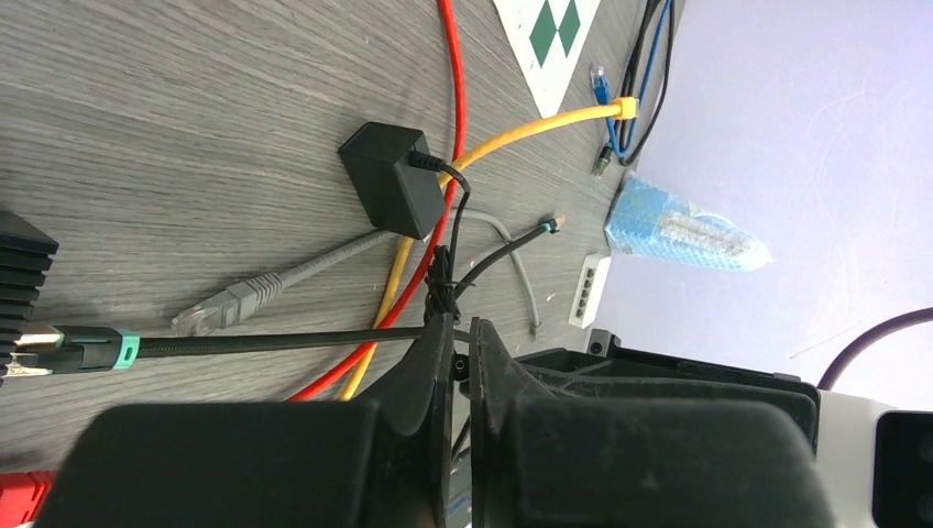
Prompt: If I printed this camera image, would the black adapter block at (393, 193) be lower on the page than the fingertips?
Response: no

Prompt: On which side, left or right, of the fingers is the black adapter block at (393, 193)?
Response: left

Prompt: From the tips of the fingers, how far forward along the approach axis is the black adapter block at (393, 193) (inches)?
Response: 3.3

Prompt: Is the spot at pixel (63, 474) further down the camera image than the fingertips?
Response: yes

